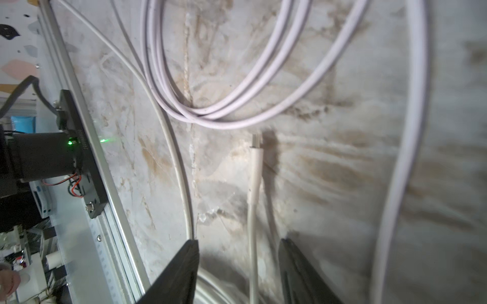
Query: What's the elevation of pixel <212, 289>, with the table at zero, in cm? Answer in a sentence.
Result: It's 1.6 cm up.
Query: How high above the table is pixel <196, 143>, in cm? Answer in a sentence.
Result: It's 0.0 cm up.
